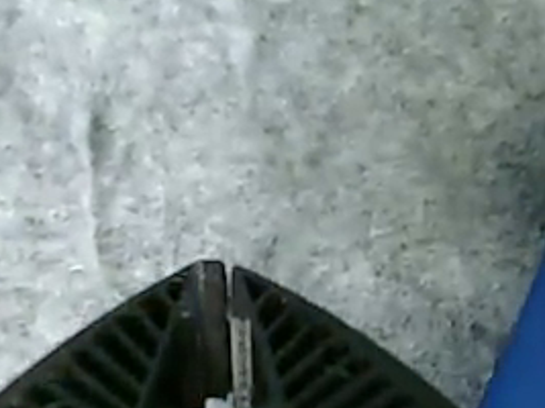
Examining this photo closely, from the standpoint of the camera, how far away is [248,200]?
13.1 cm

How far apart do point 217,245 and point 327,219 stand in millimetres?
16

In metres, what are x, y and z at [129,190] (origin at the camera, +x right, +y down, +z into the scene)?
(-0.020, -0.002, 0.130)

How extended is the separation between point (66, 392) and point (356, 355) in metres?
0.032

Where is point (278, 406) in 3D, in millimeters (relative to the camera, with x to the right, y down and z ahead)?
(1, 21, 100)

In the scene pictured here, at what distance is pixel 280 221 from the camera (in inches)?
5.24

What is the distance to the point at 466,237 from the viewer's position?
0.135 m

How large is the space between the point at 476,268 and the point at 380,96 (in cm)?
3.1

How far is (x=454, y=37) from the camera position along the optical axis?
0.398ft

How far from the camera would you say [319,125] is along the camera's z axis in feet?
0.415

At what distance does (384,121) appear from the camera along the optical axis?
12.7 centimetres

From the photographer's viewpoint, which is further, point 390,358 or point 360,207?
point 360,207

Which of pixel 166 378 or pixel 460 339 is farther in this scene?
pixel 460 339

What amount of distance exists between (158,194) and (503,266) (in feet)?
0.169

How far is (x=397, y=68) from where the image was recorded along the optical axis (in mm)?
123

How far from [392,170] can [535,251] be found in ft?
0.083

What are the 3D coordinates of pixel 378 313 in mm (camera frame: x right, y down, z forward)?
(16, 16, 141)

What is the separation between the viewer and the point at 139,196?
0.130m

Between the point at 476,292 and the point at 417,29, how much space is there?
4.2cm

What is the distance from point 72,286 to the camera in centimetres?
13.7
